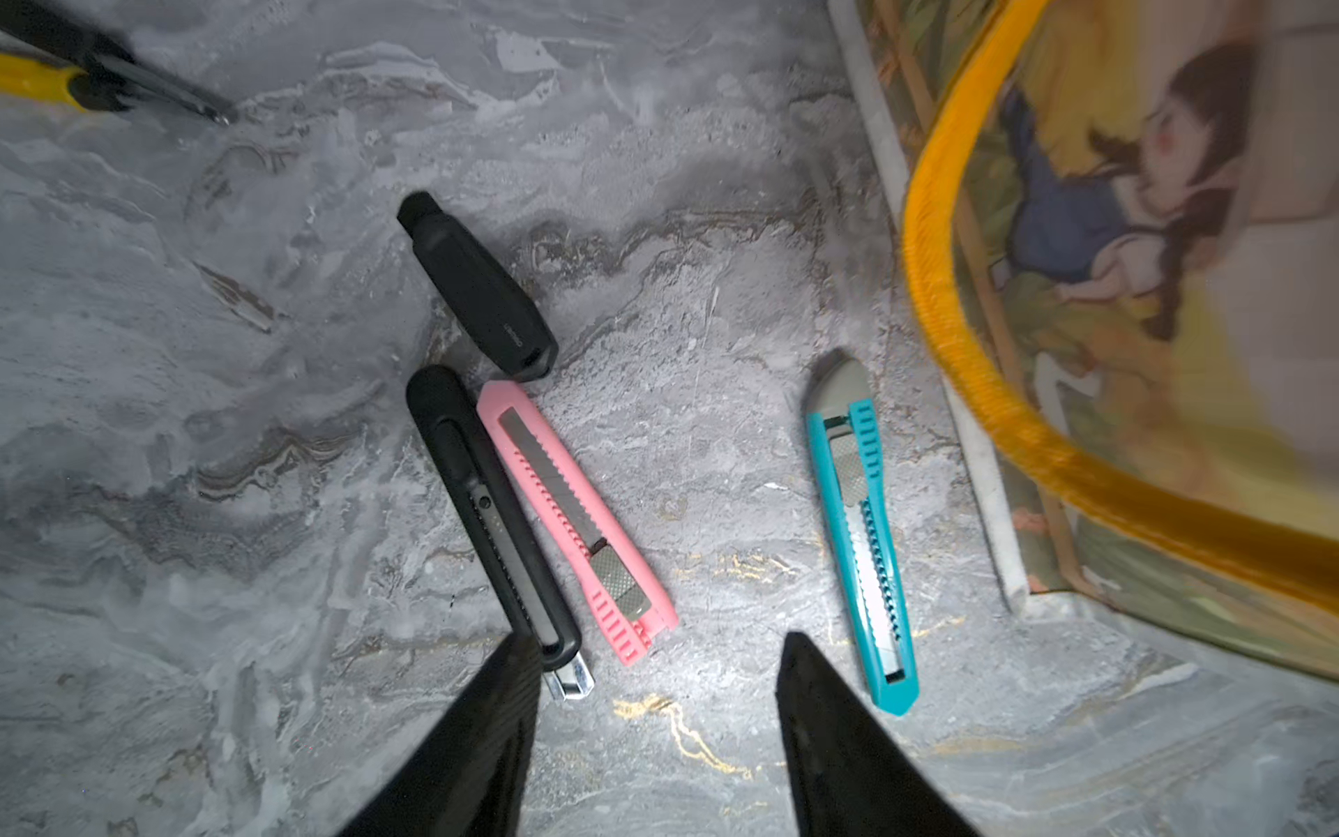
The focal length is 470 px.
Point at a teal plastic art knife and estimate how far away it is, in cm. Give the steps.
Position in the image: (844, 446)
Endpoints: (833, 543), (890, 534)
Size in the image = sqrt((890 - 833)**2 + (543 - 534)**2) = 58 px
Real size ~ 2.8 cm
Depth = focal length * real size / size in the image = 470 * 2.8 / 58 = 22.7 cm
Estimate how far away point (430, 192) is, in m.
0.24
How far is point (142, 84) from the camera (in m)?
0.23
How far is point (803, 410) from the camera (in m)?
0.24
